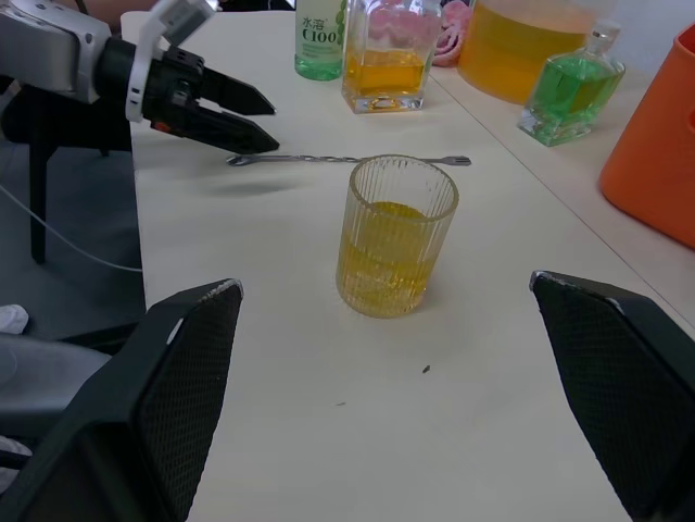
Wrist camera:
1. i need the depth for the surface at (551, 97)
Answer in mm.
488 mm or so.
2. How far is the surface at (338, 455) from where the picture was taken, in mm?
238 mm from the camera.
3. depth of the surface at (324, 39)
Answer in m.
Roughly 0.516 m.
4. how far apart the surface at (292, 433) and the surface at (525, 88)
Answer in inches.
Approximately 20.9 in.
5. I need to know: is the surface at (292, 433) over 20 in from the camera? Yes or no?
no
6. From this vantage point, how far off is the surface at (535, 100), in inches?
The depth is 19.9 in.
